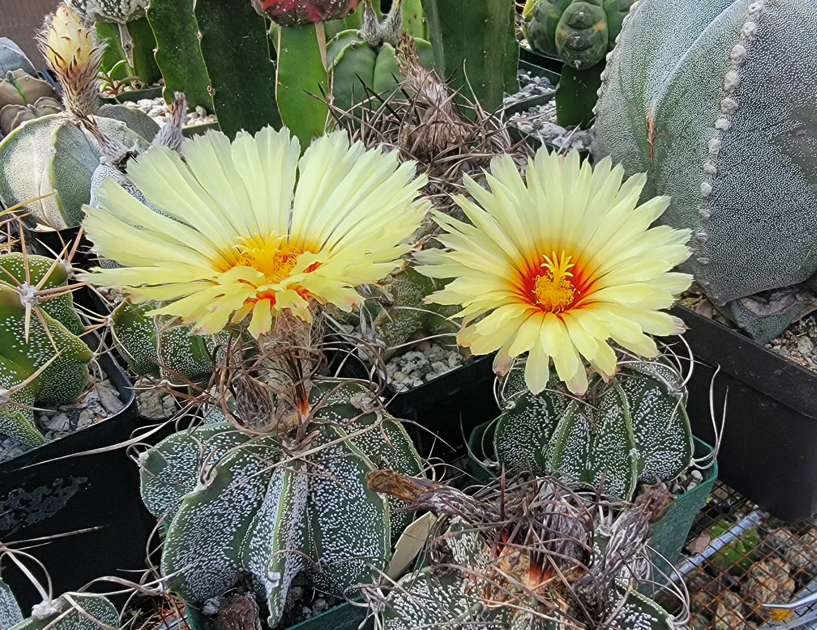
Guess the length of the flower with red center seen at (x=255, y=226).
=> 8.6 centimetres
